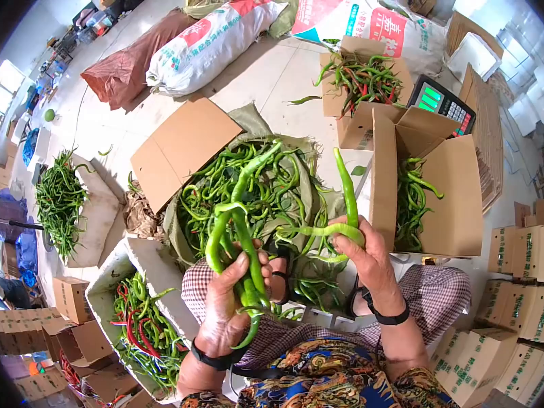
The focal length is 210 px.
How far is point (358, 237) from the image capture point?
25.4 centimetres

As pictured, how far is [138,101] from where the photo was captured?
0.992 m

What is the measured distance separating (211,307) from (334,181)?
655 mm

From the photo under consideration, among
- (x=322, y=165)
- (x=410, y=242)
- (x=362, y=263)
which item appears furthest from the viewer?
(x=322, y=165)

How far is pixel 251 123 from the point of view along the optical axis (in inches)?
33.33

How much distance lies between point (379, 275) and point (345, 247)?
0.064 meters

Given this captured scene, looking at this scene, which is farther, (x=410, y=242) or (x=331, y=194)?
(x=331, y=194)

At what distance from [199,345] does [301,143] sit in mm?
745

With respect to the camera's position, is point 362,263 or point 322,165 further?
point 322,165

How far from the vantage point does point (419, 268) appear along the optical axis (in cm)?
46.9

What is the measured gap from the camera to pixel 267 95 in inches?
35.39

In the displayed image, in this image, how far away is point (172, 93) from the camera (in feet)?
2.670

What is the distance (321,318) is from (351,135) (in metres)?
0.691

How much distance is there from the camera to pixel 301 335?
0.414m

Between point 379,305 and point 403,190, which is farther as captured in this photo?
point 403,190

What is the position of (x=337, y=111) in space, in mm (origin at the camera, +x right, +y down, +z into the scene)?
(202, -292, 585)

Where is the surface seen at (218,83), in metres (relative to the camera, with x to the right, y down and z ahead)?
(-0.287, -0.631, 0.940)

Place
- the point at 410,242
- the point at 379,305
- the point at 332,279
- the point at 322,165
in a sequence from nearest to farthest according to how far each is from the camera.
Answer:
the point at 379,305 < the point at 410,242 < the point at 332,279 < the point at 322,165

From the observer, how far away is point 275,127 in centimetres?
85.7

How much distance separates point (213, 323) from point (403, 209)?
0.631 meters

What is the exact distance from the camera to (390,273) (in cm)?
25.1

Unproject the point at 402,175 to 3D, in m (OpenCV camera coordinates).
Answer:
(0.420, -0.095, 0.577)

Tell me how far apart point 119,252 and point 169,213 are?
0.254 metres
